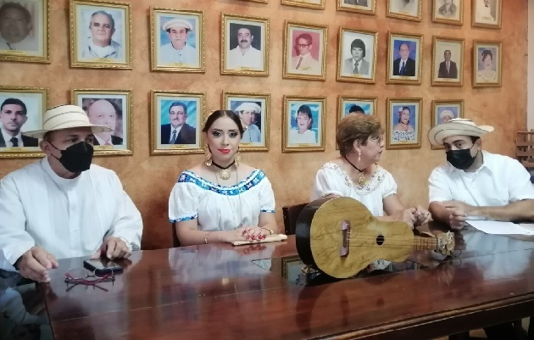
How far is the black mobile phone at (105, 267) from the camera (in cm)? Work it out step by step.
Opposite edges: (83, 266), (122, 266)
True size across the line of sight ≈ 15.6 cm
Apparent size = 122 − 83 = 39 px
Focal length ≈ 530 px
Distance from the camera = focal length × true size ÷ apparent size = 530 × 15.6 ÷ 39 = 212.0 cm
